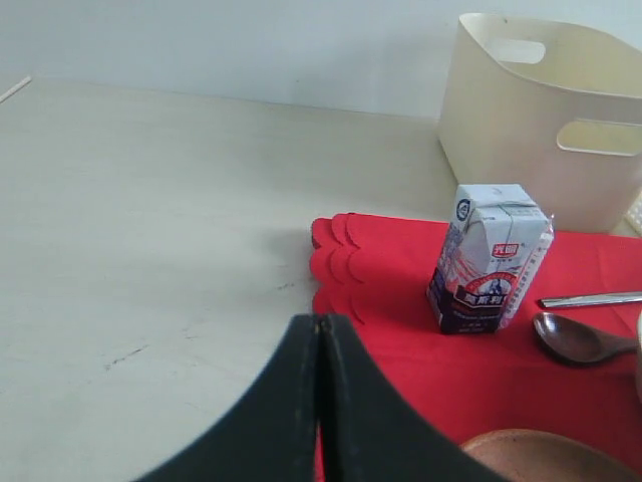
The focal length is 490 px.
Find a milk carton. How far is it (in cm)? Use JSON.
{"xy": [491, 256], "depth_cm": 30.3}
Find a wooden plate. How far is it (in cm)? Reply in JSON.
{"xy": [547, 457], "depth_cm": 27.7}
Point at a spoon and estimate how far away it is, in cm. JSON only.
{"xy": [577, 340], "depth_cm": 35.2}
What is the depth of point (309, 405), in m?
0.079
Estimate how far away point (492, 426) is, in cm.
29.5
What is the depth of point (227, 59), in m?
0.650
